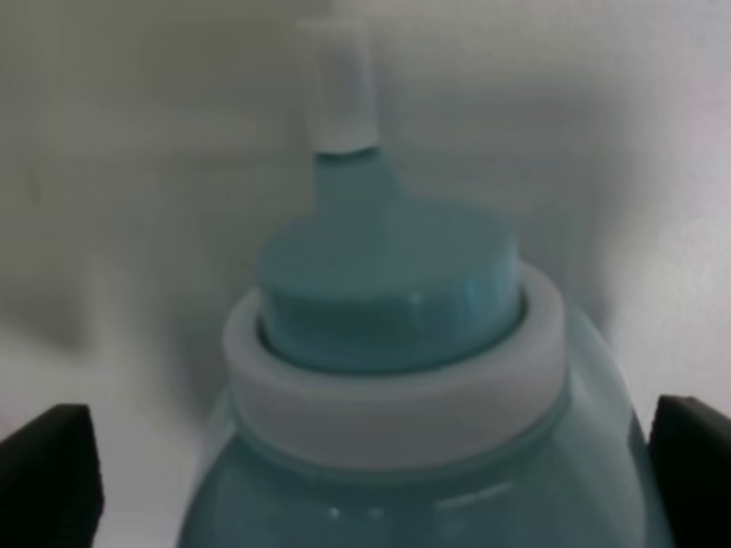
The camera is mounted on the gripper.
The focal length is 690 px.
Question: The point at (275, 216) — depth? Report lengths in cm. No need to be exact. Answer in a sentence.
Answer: From where the picture was taken, the point at (275, 216) is about 13 cm away.

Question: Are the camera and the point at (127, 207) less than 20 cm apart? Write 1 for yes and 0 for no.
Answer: 1

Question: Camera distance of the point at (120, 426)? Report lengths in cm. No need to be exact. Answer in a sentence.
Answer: From where the picture was taken, the point at (120, 426) is about 15 cm away.

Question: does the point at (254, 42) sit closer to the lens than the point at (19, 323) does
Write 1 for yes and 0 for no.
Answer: 1

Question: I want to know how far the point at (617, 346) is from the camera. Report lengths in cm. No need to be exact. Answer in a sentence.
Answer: Relative to the camera, the point at (617, 346) sits at a depth of 13 cm.

